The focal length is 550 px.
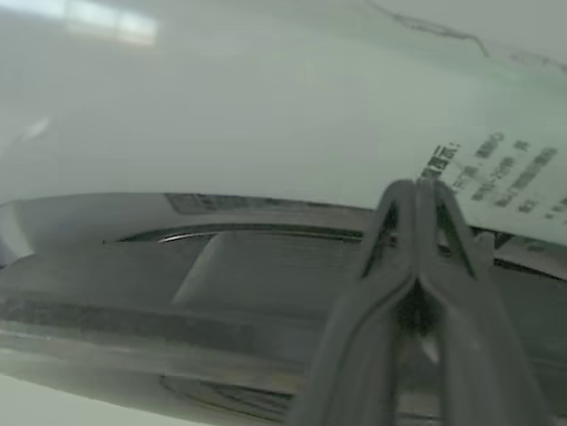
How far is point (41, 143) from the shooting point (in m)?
0.167

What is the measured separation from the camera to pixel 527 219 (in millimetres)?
142

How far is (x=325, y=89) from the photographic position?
0.388 ft

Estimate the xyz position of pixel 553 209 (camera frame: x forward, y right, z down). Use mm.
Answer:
(136, 71, -1)

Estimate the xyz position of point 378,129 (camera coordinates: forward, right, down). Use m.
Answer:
(0.125, 0.021, -0.019)

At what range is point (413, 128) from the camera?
122mm

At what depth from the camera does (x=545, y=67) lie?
0.099m

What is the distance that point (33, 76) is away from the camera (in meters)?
0.139

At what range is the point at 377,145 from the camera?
5.14 inches

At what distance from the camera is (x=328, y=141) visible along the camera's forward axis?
134 mm

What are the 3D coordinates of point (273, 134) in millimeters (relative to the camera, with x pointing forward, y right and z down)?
(138, -2, -19)

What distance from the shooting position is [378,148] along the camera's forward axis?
13.1cm
